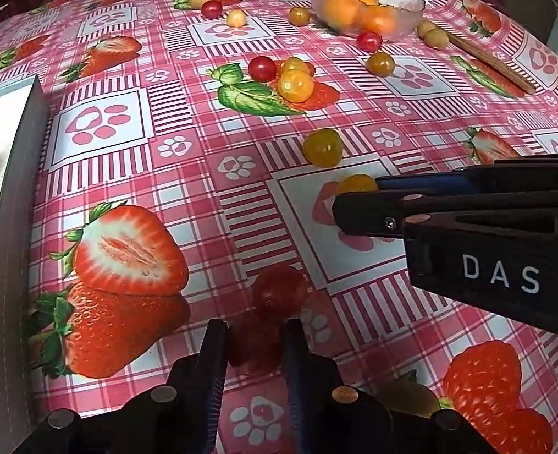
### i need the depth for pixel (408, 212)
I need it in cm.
11 cm

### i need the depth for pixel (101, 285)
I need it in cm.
13 cm

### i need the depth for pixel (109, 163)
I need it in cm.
18 cm

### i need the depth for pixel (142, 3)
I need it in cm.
36 cm

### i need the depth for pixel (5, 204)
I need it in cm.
12 cm

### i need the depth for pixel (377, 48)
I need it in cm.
28 cm

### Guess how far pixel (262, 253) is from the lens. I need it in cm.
15 cm

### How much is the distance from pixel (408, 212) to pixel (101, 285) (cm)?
13 cm

